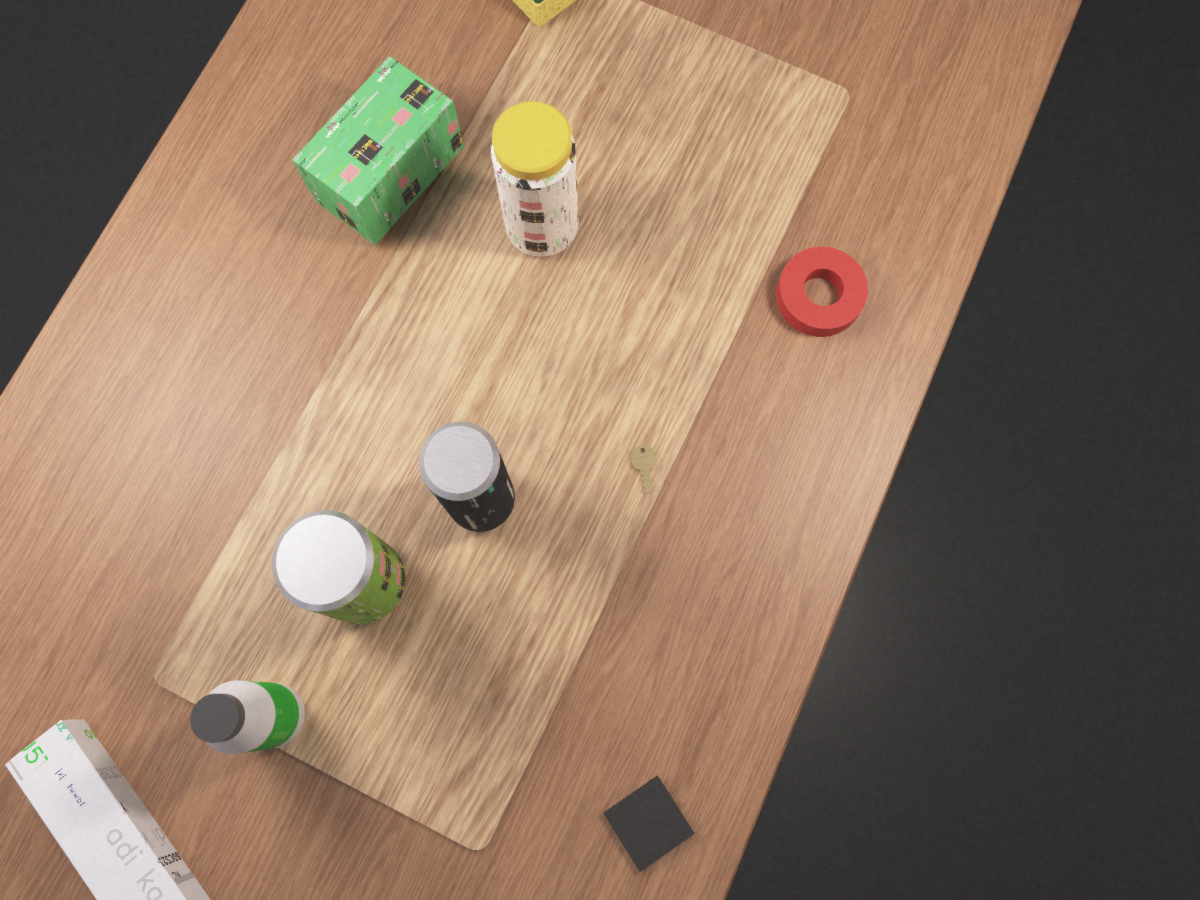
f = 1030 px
Verify: the bottle near x=248, y=716 has smaller depth from the camera than the point at x=318, y=145. Reply YES or NO.
YES
Depth estimate for the tile near x=648, y=823, please. Roughly is fine.
around 74 centimeters
For this image, is the camera closer to the point at x=1067, y=693 or not, when compared with the can near x=337, y=568? Reply YES or NO.
NO
